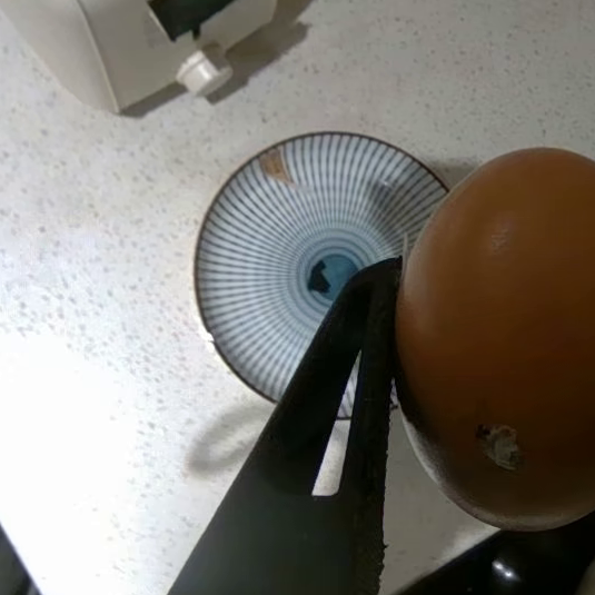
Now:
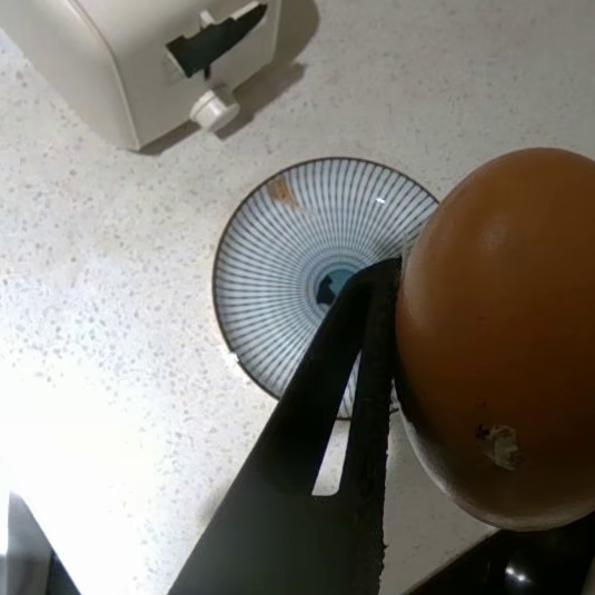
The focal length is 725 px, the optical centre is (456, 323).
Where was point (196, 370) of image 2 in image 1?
[173, 356]
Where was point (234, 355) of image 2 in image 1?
[215, 342]
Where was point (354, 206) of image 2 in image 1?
[353, 185]
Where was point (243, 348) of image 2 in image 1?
[225, 335]
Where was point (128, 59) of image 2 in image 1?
[103, 17]
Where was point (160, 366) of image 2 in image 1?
[134, 350]
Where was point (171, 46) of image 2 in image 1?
[154, 3]
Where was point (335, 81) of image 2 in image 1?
[340, 46]
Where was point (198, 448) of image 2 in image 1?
[172, 440]
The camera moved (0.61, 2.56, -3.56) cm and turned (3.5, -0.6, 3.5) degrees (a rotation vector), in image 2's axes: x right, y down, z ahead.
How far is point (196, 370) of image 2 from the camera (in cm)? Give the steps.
Same point in image 1: (173, 356)
Lens distortion: small
Corrected for the turn = (173, 356) rotated by (-3.5, 0.6, -3.5) degrees = (184, 417)
Disparity in y = 417 - 370 = 47 px
Pixels from centre = 417 - 323 = 94 px
Depth = (focal length × move down - pixels from centre × move ahead) / disparity = (725 × 2.56 - 94 × (-3.56)) / 47 = (1856 - (-334.64)) / 47 = 2190.64 / 47 = 46.6 cm
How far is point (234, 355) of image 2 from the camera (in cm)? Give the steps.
Same point in image 1: (215, 342)
Lens distortion: small
Corrected for the turn = (215, 342) rotated by (-3.5, 0.6, -3.5) degrees = (225, 401)
Disparity in y = 401 - 355 = 46 px
Pixels from centre = 401 - 323 = 78 px
Depth = (focal length × move down - pixels from centre × move ahead) / disparity = (725 × 2.56 - 78 × (-3.56)) / 46 = (1856 - (-277.68)) / 46 = 2133.68 / 46 = 46.4 cm
